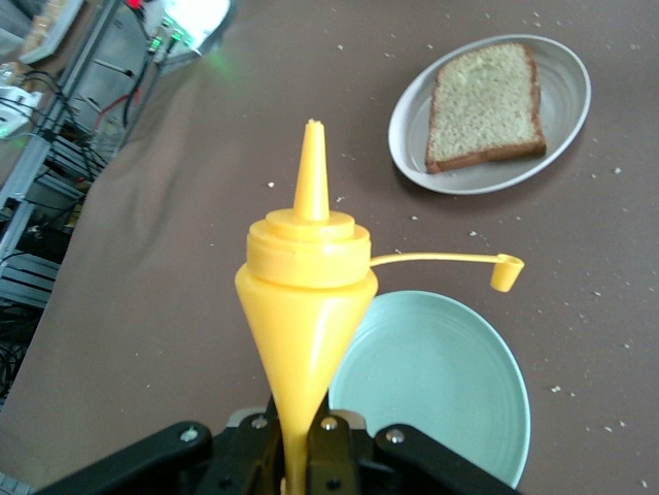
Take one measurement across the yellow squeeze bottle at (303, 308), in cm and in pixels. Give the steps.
True size ≈ 3.8 cm
Edges: (236, 284), (356, 327)
Apparent size = √((356 − 236)² + (327 − 284)²) = 127 px
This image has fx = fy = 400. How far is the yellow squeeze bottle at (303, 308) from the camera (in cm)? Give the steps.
Distance from the camera = focal length × true size / apparent size = 400 × 3.8 / 127 = 12.0 cm
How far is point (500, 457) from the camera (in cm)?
29.2
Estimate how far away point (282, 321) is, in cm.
11.2
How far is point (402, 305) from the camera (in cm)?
37.3
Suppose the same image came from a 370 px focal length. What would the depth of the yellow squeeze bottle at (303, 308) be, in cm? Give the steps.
Distance from the camera = focal length × true size / apparent size = 370 × 3.8 / 127 = 11.1 cm
